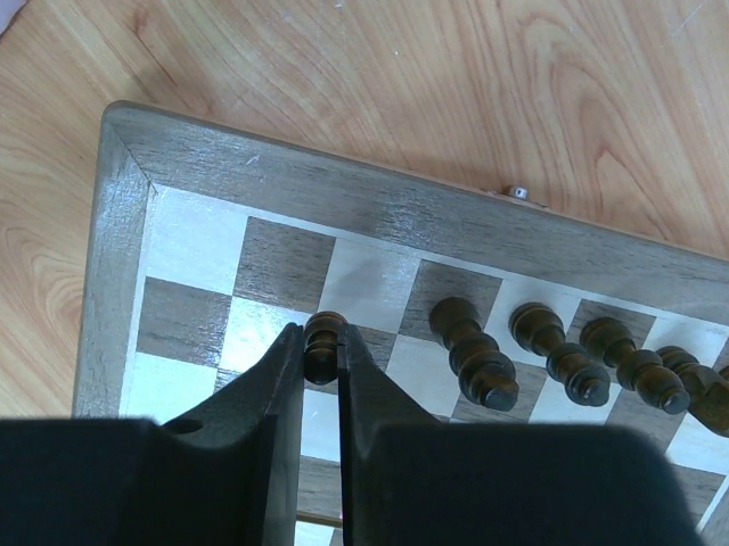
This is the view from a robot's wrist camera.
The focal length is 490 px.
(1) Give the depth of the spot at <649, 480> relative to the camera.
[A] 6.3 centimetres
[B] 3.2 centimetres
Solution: [B]
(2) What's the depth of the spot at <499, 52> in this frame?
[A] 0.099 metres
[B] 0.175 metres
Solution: [B]
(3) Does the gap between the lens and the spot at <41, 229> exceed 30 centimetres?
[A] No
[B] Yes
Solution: [A]
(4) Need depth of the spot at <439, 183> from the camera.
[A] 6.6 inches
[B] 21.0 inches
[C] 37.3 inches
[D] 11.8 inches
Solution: [A]
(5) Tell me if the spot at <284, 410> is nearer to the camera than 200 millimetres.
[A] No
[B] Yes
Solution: [B]
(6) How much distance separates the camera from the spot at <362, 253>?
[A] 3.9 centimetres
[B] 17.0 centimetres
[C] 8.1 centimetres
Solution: [B]
